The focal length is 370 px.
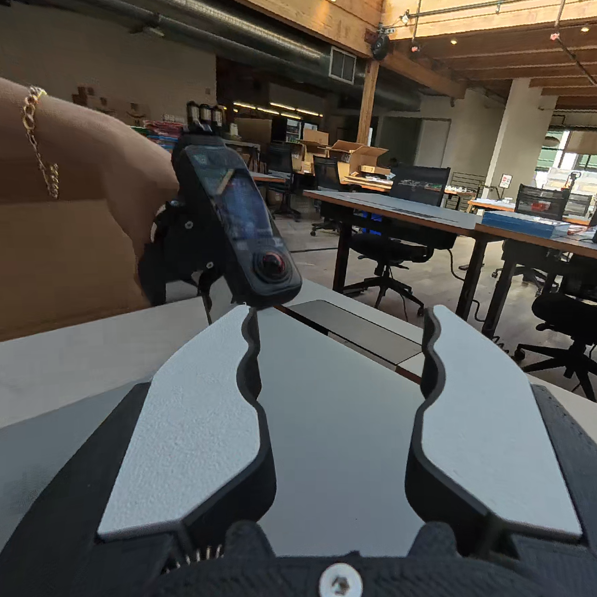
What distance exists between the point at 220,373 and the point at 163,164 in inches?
9.03

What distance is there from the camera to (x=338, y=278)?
2833 mm

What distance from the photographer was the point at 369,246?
2628mm

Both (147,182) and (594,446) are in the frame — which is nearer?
(594,446)

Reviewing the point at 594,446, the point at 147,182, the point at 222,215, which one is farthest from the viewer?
the point at 147,182

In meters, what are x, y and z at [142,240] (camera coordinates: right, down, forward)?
(-0.111, -0.040, 0.294)

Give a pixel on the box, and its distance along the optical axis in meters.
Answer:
[66, 361], 0.262 meters

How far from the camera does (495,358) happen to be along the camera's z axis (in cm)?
9.2

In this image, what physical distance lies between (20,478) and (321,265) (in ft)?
11.579

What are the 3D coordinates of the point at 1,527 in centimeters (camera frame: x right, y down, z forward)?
(-20.3, 16.1, 27.1)

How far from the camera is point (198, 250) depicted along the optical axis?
284 millimetres

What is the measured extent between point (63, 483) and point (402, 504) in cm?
30.2

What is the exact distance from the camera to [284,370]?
494 millimetres

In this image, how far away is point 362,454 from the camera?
0.352 meters

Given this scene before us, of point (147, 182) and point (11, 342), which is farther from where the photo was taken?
point (147, 182)

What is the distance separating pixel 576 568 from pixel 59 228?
364 millimetres

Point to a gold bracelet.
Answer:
(30, 119)

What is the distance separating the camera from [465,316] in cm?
208.8

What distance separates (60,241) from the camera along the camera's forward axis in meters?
0.322
